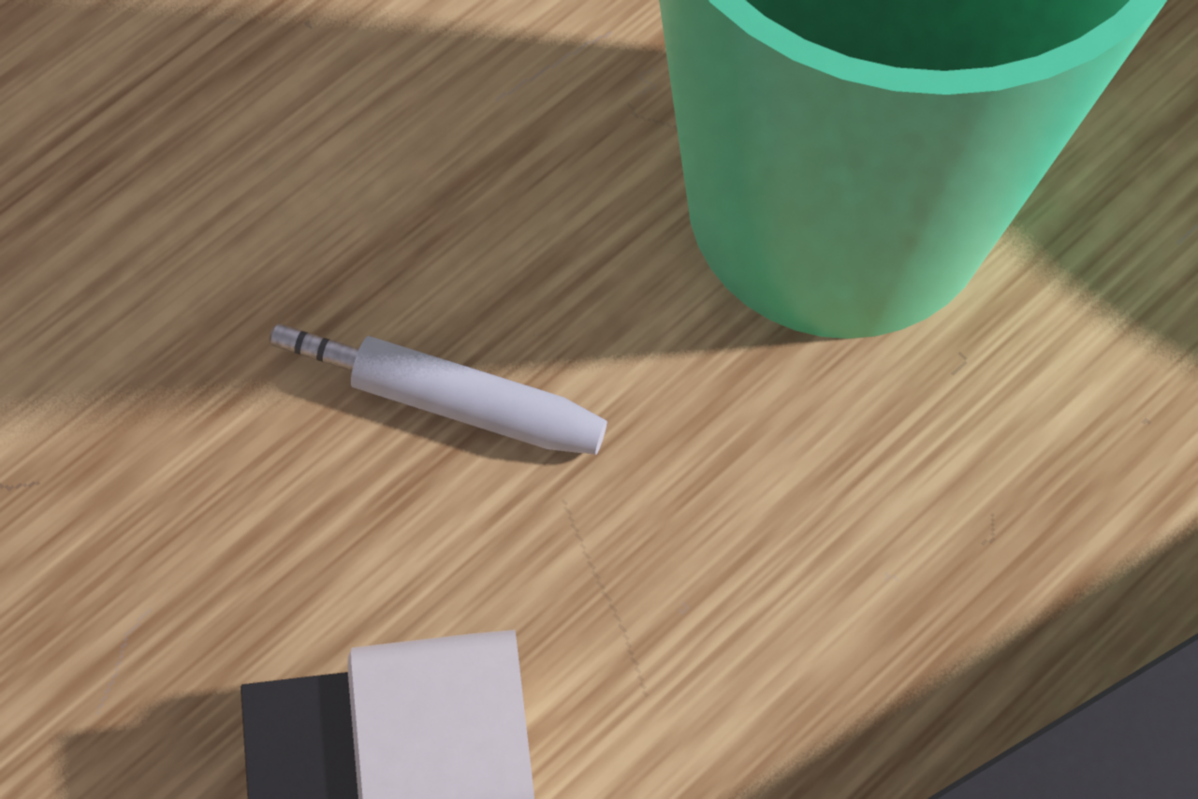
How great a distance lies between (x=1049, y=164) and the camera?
11.43 inches

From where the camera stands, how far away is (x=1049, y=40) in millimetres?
306

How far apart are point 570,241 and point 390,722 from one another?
85 mm

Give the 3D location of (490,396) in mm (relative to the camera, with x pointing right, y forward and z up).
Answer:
(-16, 319, 0)

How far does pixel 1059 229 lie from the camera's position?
339mm

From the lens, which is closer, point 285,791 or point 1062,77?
point 1062,77

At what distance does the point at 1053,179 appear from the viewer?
1.124ft

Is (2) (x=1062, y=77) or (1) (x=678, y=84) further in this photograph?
(1) (x=678, y=84)

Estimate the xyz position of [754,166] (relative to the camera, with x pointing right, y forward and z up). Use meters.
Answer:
(0.020, 0.282, 0.030)

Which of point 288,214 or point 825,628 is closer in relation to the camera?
point 825,628

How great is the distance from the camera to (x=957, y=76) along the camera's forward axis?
0.246 metres

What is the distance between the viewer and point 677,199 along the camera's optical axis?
1.117ft

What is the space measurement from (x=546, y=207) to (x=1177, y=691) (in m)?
0.120

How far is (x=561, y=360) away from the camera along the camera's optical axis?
330 mm

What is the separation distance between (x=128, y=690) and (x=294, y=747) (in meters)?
0.032

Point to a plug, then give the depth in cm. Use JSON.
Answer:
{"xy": [454, 391], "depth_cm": 32.0}

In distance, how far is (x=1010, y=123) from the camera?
0.845 ft
